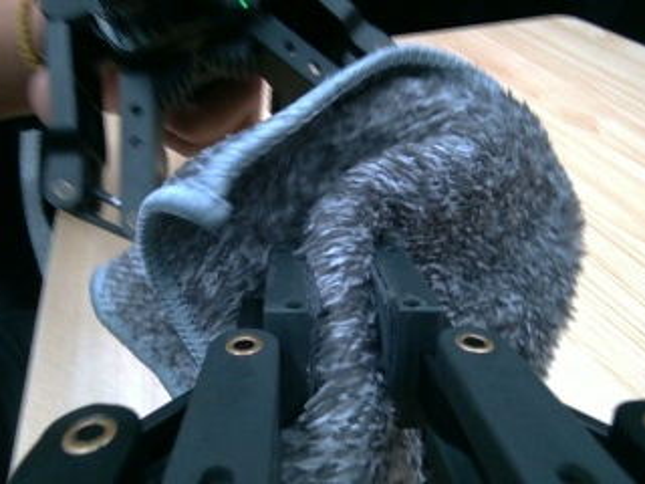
The vector from the grey cloth seen at (436, 172) to the spot at pixel (236, 339) has a length of 56 mm.
Judging by eye, the grey cloth seen at (436, 172) is 96 mm from the camera.
Along the camera's viewing axis, the spot at pixel (236, 339) is 69 mm out.
Seen from the camera, the spot at pixel (182, 53) lies at a depth of 138 mm.
distance from the spot at pixel (335, 101) to the spot at pixel (202, 55) is roughly 71 mm
The range from the camera to the spot at pixel (549, 89) is 414 mm.
The spot at pixel (89, 180) sits 121 mm from the camera.
